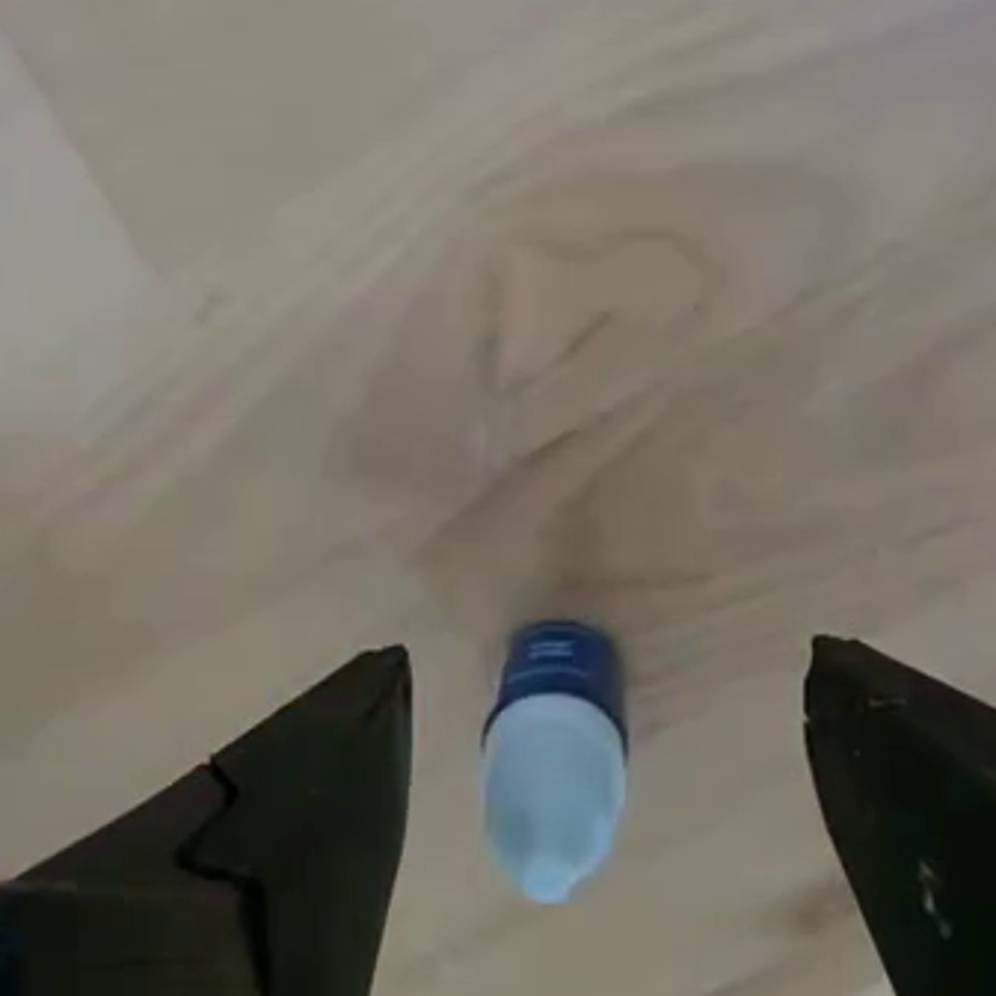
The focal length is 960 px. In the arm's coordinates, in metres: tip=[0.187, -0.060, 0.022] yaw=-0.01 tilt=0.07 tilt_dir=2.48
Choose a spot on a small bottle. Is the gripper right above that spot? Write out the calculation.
Small bottle: pixel (555, 757)
Where the gripper would land: (594, 556)
Error right in the image ≈ -0.005 m
Error up in the image ≈ -0.014 m
Image right, in the arm's axes = (cos(yaw), sin(yaw)) = (cos(-0.01), sin(-0.01)) = (1.000, -0.010)
Image up, in the arm's axes = (-sin(yaw), cos(yaw)) = (0.010, 1.000)
Move = error right × image right + error up × image up = -0.005 × (1.000, -0.010) + (-0.014) × (0.010, 1.000) = (-0.005, -0.014) m
New position = tip + move = (0.187, -0.060) + (-0.005, -0.014) = (0.182, -0.074) m
Distance to move = √((-0.005)² + (-0.014)²) = 0.015 m
Lined up (within 0.02 m)? 0.015 < 0.02, so yes
